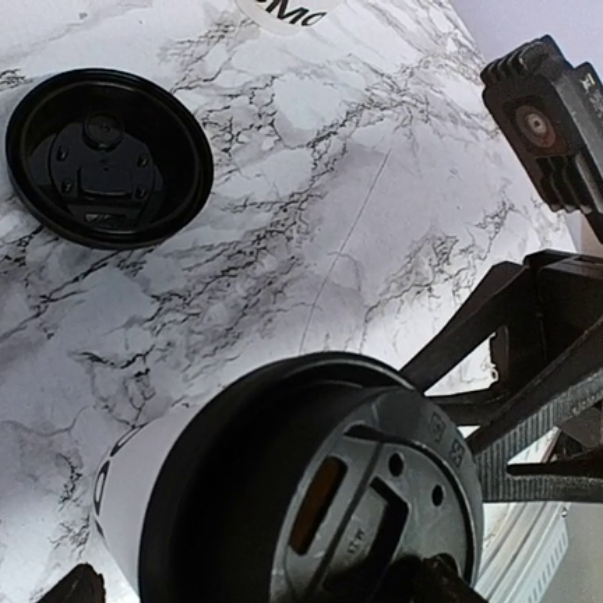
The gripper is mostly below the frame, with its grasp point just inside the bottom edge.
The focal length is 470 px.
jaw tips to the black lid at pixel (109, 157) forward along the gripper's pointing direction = 150 mm.
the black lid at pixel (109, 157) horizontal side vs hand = Left.
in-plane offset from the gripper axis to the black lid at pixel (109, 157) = Left by 66 mm, up by 83 mm.
